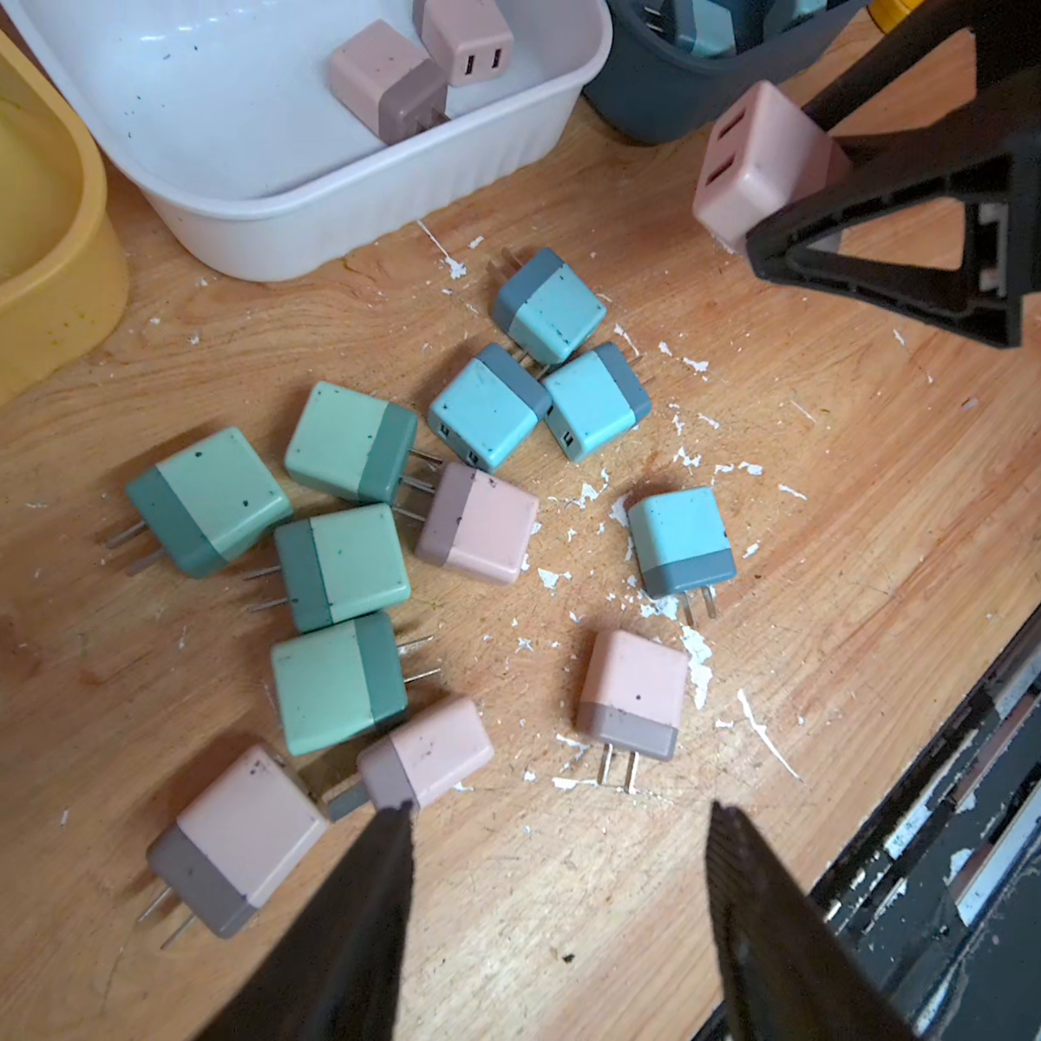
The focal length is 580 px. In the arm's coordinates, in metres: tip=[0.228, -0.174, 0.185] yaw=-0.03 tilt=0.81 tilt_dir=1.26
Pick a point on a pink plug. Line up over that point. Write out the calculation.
Pink plug: at (428, 754)
Spot straight below the gripper: (452, 758)
Error right in the image ~ -0.008 m
Error up in the image ~ 0.001 m
Image right, in the arm's axes = (cos(yaw), sin(yaw)) = (cos(-0.03), sin(-0.03)) = (1.000, -0.030)
Image up, in the arm's axes = (-sin(yaw), cos(yaw)) = (0.030, 1.000)
Move = error right * image right + error up * image up = -0.008 * (1.000, -0.030) + 0.001 * (0.030, 1.000) = (-0.008, 0.001) m
Target = tip + move = (0.228, -0.174) + (-0.008, 0.001) = (0.220, -0.173) m
Distance to move = sqrt((-0.008)**2 + 0.001**2) = 0.008 m
Lined up already (within 0.02 m)? 0.008 < 0.02, so yes
